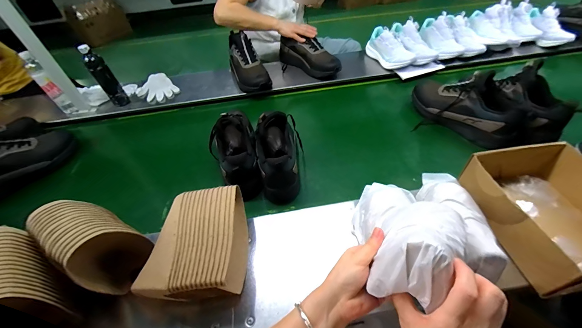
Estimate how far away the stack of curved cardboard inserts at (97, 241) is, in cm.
44.8
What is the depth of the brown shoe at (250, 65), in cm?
98.6
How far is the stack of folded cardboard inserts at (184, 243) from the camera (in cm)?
47.3
